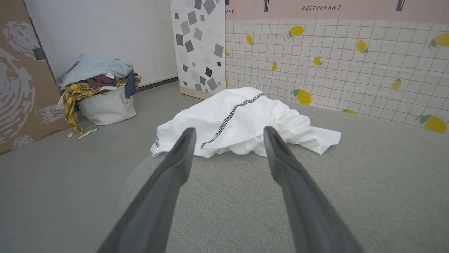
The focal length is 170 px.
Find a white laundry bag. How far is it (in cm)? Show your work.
Location: (106, 108)
Edges: (103, 93), (112, 123)
Apparent size = √((112 − 103)² + (123 − 93)²) = 31 px
Physical size ≈ 21.8 cm
Depth = focal length × physical size / apparent size = 170 × 21.8 / 31 = 119.5 cm
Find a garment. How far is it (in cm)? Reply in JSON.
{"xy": [229, 118], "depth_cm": 34.5}
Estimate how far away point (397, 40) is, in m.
0.697
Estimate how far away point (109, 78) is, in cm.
107.4
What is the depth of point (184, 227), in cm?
23.1
